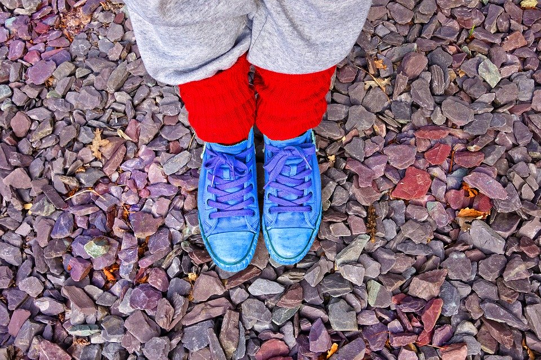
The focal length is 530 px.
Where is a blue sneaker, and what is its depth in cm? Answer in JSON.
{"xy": [229, 203], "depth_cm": 87.9}
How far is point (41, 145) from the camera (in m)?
0.98
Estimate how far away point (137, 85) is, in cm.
101.1
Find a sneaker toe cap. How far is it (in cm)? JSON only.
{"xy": [231, 247], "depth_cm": 85.4}
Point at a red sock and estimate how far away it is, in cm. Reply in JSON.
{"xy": [221, 105], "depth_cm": 79.7}
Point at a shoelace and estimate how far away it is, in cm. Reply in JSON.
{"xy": [228, 184], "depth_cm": 87.4}
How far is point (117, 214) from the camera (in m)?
0.93
